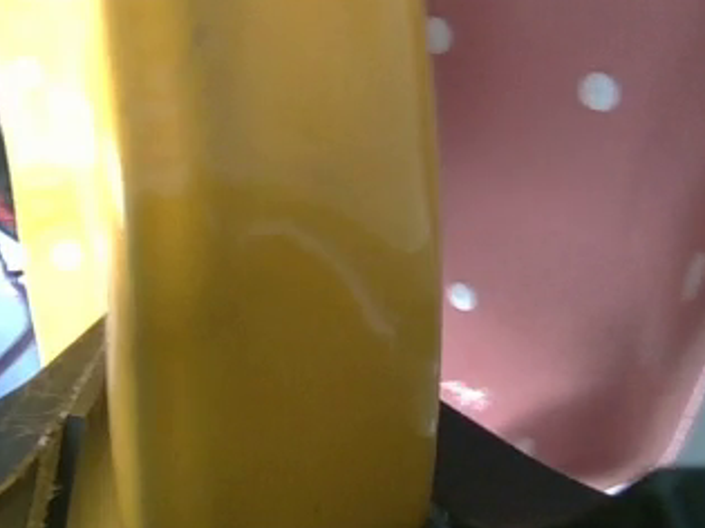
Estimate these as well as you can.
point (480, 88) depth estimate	5.8 in
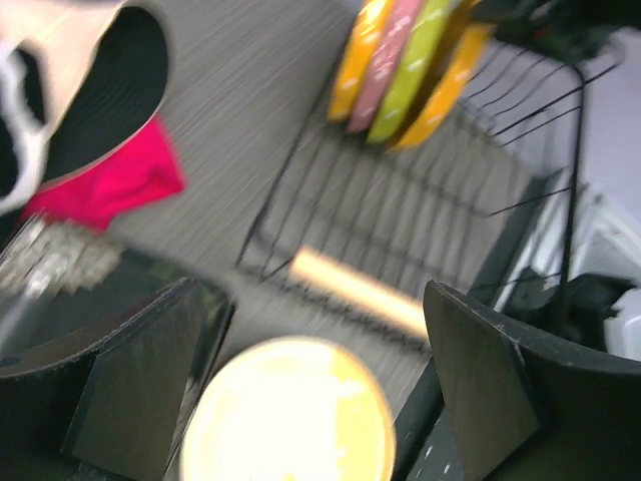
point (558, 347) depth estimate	3.3 in
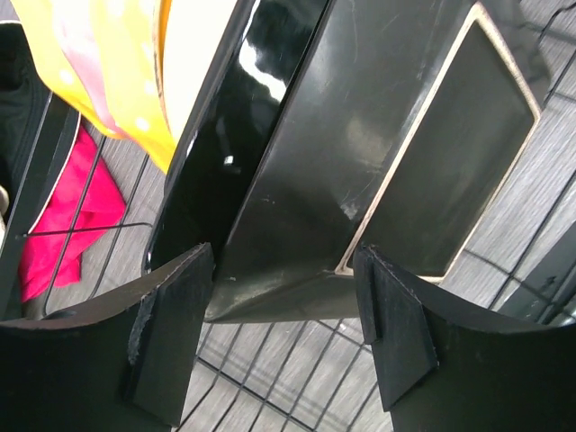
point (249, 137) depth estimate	5.3 in
